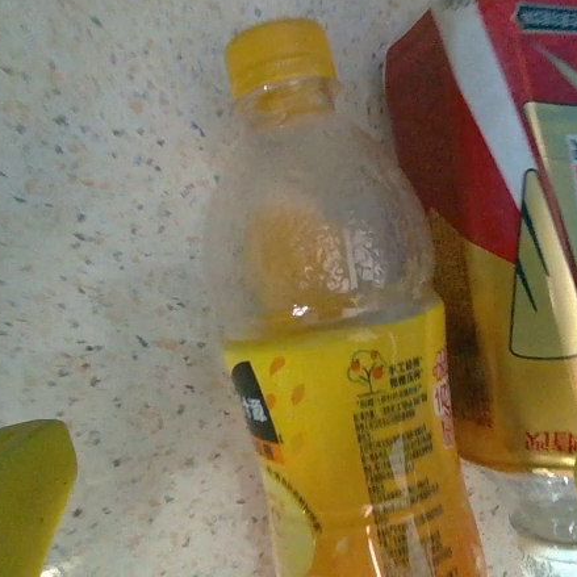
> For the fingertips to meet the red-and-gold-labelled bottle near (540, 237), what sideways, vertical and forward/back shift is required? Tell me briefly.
Looks like 2.2in to the right, 0.7in up and 2.2in forward.
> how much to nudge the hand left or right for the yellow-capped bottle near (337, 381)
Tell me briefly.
Best guess: 0.1in to the right.
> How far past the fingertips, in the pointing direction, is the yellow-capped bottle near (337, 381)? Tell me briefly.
Around 0.9in to go.
